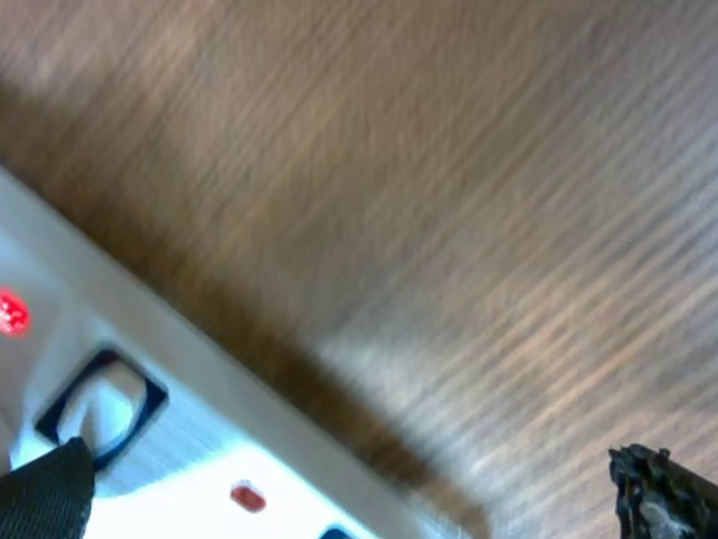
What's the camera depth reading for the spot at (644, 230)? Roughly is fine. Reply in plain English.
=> Its depth is about 10 cm.
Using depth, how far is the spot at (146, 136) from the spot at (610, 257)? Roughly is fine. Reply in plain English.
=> 9 cm
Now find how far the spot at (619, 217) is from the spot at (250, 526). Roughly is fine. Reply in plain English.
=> Around 9 cm, point to point.
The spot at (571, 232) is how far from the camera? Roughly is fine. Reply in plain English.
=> I'd estimate 10 cm.
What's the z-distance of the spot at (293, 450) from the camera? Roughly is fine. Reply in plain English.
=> Close to 11 cm.
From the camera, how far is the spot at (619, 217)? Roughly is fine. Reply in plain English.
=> 10 cm.
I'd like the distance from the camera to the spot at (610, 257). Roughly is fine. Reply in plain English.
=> Depth: 10 cm.
